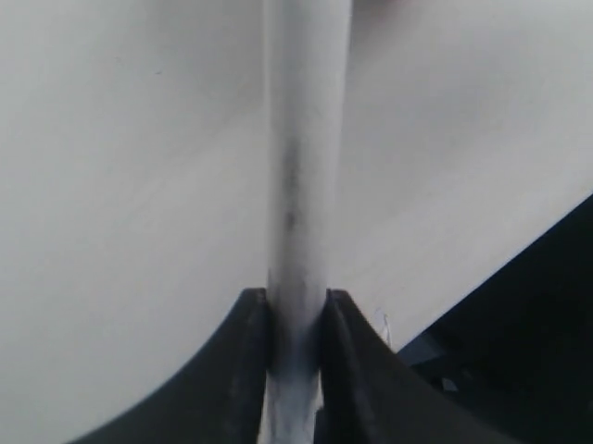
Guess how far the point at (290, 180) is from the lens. 9.2 centimeters
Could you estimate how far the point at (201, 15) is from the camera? 31.1 centimeters
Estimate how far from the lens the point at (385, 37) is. 30.2 centimeters
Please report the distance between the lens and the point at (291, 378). 10.7 centimeters
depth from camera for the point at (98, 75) 31.7 centimeters
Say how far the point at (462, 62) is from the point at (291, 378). 25.8 centimeters
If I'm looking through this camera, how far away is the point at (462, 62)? 30.0 centimeters
